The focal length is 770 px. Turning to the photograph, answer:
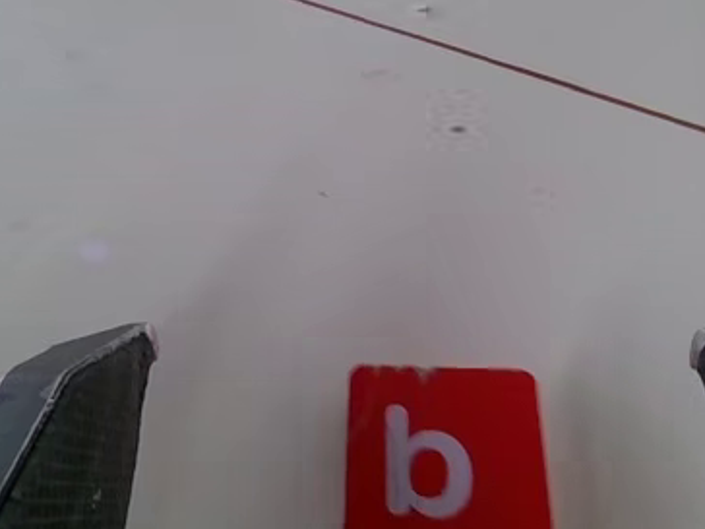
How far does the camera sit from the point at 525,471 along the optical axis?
0.336ft

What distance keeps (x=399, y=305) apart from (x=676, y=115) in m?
0.080

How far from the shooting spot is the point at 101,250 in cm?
14.1

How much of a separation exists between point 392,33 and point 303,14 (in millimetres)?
24

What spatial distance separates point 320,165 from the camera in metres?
0.161

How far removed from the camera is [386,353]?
12.8 centimetres

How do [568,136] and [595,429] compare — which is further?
[568,136]

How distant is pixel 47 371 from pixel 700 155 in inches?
5.44

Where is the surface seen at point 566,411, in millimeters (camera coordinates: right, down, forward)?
(33, 23, 121)

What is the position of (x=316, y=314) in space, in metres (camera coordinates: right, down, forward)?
(-0.006, 0.009, 0.133)

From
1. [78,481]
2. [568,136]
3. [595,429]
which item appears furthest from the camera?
[568,136]

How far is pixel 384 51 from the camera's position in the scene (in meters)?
0.186

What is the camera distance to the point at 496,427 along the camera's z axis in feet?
0.349

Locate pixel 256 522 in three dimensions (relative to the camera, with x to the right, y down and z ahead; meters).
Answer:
(-0.014, 0.038, 0.109)

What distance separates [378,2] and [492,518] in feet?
0.457

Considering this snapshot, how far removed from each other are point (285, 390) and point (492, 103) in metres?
0.087

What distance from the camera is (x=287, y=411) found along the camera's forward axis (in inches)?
4.72

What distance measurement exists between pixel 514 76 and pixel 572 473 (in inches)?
3.88

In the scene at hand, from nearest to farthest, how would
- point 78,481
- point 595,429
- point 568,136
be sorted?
point 78,481 → point 595,429 → point 568,136

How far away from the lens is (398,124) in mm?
170

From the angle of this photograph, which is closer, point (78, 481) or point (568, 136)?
point (78, 481)

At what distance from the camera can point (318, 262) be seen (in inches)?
5.58
